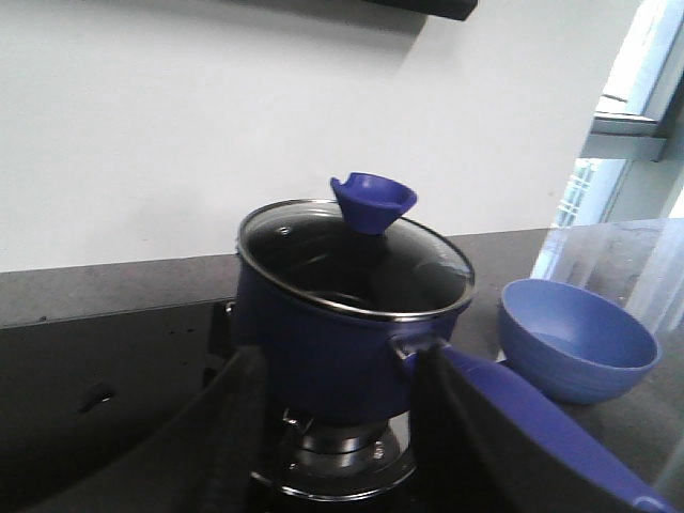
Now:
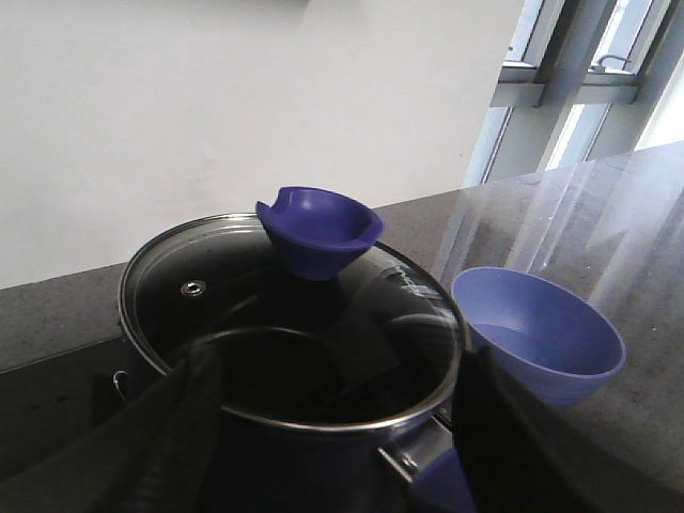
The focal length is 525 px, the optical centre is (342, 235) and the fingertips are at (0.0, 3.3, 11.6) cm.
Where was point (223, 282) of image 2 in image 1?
[305, 240]
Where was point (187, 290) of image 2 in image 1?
[280, 230]
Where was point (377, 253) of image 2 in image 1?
[416, 228]
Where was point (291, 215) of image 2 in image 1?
[355, 189]
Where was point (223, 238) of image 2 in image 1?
[311, 216]
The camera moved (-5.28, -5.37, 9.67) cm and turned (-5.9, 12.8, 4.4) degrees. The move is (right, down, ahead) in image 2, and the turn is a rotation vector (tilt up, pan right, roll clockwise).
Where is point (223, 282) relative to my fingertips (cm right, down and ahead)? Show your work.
Same point in image 1: (305, 240)
Lens distortion: small
Without the rotation = (305, 240) rotated by (5.9, -12.8, -4.4) degrees = (181, 192)
Disparity in y = 192 − 282 = -90 px
Pixels from centre = 192 − 235 = -43 px
Depth = (focal length × move down − pixels from centre × move ahead) / disparity = (525 × (-5.37) − (-43) × 9.67) / (-90) = (-2819.25 − (-415.81)) / (-90) = -2403.44 / (-90) = 26.7 cm
Right of the camera = (x − centre x) × depth / focal length = (223 − 342) × 26.7 / 525 = -6.1 cm
Down from the camera = (y − centre y) × depth / focal length = (282 − 235) × 26.7 / 525 = 2.4 cm
From the fingertips = (right, down, depth) − fingertips = (-6.1, 2.4, 26.7) − (0.0, 3.3, 11.6) = (-6.1, -0.9, 15.1) cm
Between the fingers? no
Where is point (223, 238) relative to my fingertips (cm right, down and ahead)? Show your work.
Same point in image 1: (311, 216)
Lens distortion: small
Without the rotation = (311, 216) rotated by (5.9, -12.8, -4.4) degrees = (185, 167)
Disparity in y = 167 − 238 = -71 px
Pixels from centre = 167 − 235 = -68 px
Depth = (focal length × move down − pixels from centre × move ahead) / disparity = (525 × (-5.37) − (-68) × 9.67) / (-71) = (-2819.25 − (-657.56)) / (-71) = -2161.69 / (-71) = 30.4 cm
Right of the camera = (x − centre x) × depth / focal length = (223 − 342) × 30.4 / 525 = -6.9 cm
Down from the camera = (y − centre y) × depth / focal length = (238 − 235) × 30.4 / 525 = 0.2 cm
From the fingertips = (right, down, depth) − fingertips = (-6.9, 0.2, 30.4) − (0.0, 3.3, 11.6) = (-6.9, -3.1, 18.8) cm
Between the fingers? no
